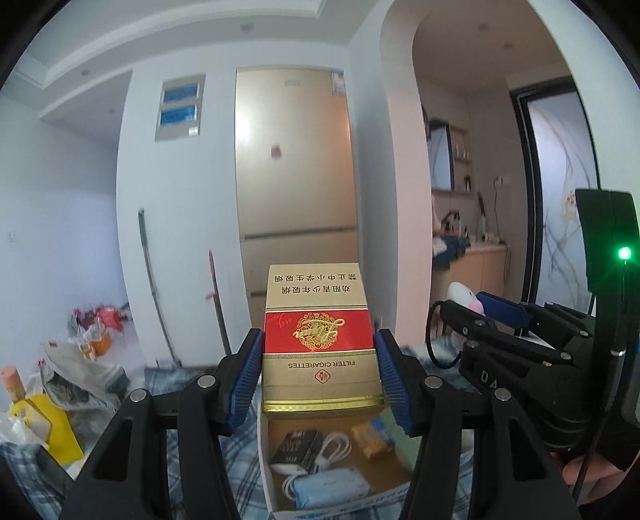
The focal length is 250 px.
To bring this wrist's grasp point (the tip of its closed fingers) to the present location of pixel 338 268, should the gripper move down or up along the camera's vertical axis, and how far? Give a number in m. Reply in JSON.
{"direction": "up", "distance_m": 0.036}

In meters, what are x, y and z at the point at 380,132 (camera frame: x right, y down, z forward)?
(0.350, -0.793, 1.227)

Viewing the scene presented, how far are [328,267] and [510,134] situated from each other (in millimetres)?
2279

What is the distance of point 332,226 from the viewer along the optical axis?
1066mm

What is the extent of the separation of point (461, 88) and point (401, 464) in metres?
2.687

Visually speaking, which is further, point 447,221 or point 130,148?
point 447,221

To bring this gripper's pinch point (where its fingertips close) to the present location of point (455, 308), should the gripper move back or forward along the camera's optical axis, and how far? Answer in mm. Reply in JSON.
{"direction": "forward", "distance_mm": 24}

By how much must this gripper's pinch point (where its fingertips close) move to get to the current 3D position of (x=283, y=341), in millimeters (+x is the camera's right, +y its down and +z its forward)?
(-17, 0, -16)

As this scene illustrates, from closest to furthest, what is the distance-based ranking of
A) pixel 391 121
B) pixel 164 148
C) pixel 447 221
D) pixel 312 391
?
pixel 312 391 < pixel 391 121 < pixel 164 148 < pixel 447 221

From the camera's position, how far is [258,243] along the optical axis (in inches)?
39.54

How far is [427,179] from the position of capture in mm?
1219

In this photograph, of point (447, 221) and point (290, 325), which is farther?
point (447, 221)

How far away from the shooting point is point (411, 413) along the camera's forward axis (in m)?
0.065

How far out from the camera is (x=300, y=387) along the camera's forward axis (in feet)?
0.331

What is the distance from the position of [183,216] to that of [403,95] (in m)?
1.515

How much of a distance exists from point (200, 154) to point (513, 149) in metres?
2.357

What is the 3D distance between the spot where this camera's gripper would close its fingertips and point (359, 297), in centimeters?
3.0

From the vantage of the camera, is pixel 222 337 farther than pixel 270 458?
Yes

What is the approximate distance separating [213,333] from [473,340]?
1675 mm

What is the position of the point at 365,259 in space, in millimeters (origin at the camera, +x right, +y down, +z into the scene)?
(315, -69, 1664)

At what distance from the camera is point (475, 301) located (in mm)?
157

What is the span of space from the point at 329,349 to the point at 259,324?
3.326ft

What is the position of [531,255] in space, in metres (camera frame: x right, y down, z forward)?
(1.679, -0.116, 1.414)

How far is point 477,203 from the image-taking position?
1838mm

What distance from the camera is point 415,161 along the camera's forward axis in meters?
1.184

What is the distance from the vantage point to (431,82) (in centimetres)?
154.7

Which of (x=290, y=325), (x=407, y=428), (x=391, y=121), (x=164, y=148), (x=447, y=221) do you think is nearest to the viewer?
(x=407, y=428)
